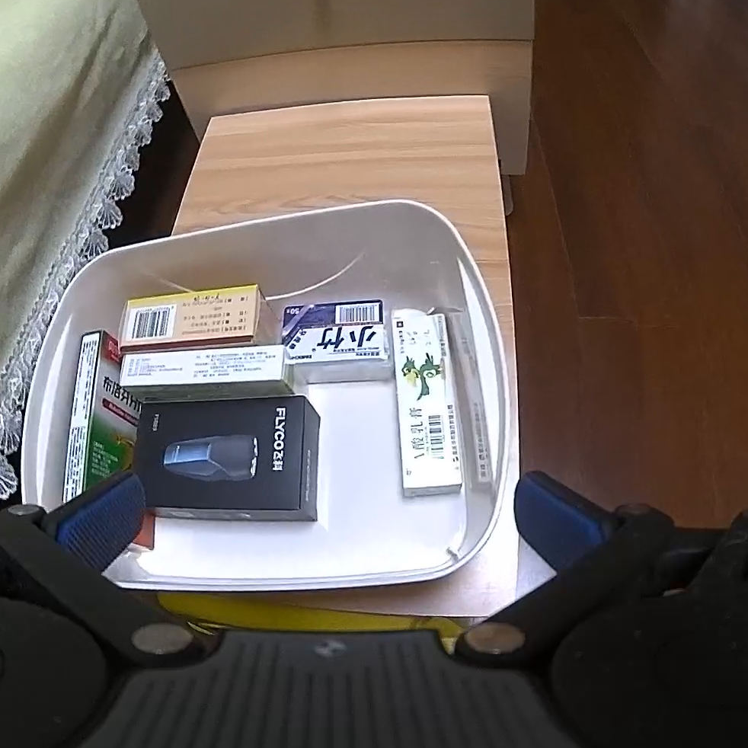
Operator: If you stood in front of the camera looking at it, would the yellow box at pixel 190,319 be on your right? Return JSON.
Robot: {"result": "yes"}
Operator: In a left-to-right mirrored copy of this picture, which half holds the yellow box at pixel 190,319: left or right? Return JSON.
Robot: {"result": "right"}
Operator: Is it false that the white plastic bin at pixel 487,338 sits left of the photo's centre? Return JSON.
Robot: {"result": "yes"}
